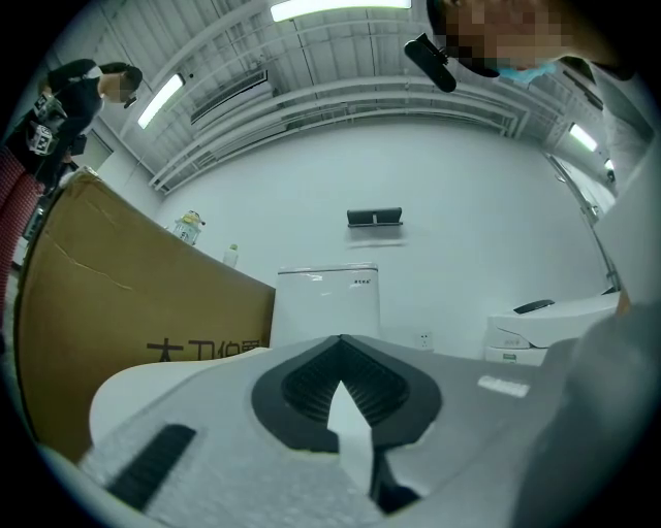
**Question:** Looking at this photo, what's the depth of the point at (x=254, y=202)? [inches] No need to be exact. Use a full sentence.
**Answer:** Along the camera's viewing axis, the point at (x=254, y=202) is 46 inches out.

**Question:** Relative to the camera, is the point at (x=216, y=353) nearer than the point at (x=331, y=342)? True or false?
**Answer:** false

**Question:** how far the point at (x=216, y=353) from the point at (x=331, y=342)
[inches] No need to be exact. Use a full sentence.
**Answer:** The Euclidean distance from the point at (x=216, y=353) to the point at (x=331, y=342) measures 15 inches.

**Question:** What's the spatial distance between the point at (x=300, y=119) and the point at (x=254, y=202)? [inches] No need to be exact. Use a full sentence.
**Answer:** The distance separating the point at (x=300, y=119) and the point at (x=254, y=202) is roughly 52 inches.

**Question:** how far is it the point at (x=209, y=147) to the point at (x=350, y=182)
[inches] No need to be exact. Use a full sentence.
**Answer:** The distance of the point at (x=209, y=147) from the point at (x=350, y=182) is about 90 inches.

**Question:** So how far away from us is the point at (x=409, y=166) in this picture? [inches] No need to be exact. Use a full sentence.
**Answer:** Judging by eye, the point at (x=409, y=166) is 40 inches from the camera.

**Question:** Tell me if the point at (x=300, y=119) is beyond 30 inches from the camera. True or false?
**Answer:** true

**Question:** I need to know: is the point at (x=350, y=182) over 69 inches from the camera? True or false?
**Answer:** false

